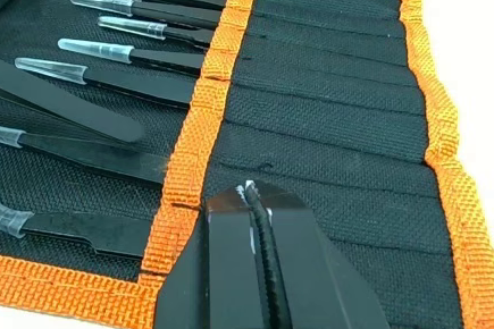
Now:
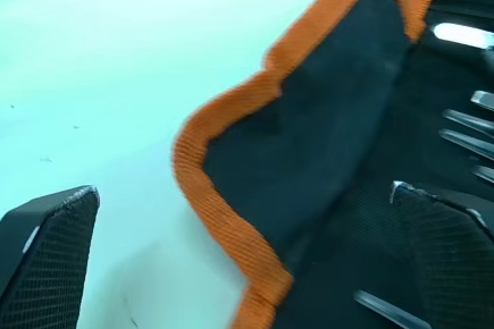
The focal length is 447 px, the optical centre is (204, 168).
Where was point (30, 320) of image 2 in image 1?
on the gripper
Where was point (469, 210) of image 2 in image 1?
on the gripper
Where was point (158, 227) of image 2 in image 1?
out of view
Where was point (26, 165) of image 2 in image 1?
out of view
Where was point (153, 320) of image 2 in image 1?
out of view
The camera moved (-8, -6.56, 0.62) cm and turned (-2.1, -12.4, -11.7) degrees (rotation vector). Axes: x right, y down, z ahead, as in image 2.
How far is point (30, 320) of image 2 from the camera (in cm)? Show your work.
Same point in image 1: it moves with the camera, so can't triangulate
Estimated depth ≈ 6.6 cm
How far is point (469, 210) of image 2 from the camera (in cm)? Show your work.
Same point in image 1: it moves with the camera, so can't triangulate
Estimated depth ≈ 7.4 cm
